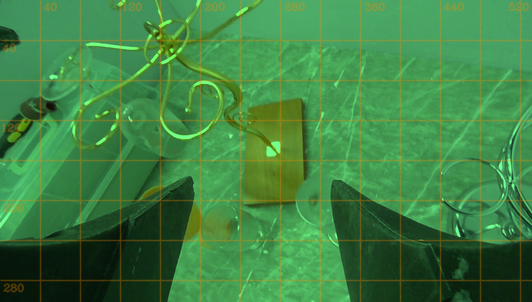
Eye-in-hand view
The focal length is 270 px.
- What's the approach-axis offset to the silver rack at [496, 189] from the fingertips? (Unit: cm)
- 12.3 cm.
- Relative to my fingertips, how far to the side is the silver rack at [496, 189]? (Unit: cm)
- 32.4 cm to the right.
